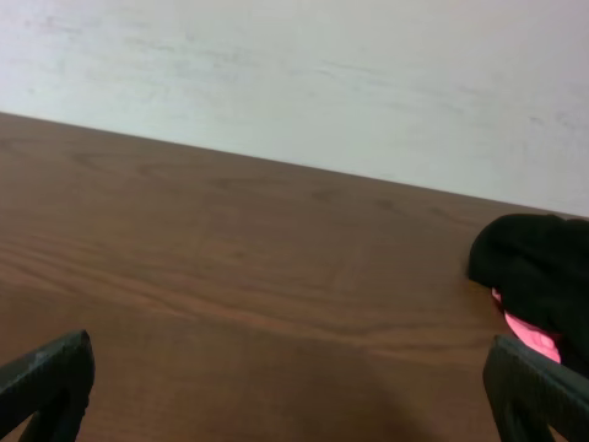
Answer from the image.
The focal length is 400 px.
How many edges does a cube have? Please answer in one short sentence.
A cube has twelve edges.

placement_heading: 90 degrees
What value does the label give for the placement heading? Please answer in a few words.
90 degrees

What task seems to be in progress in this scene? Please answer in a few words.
Handling a dark fabric-like item

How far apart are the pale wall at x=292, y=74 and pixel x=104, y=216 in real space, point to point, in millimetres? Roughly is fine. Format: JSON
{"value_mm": 312}

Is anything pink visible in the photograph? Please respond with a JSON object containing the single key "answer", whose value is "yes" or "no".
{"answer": "yes"}

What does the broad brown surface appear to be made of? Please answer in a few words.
Wood or wood veneer

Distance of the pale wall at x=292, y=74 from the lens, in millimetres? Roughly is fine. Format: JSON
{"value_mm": 554}

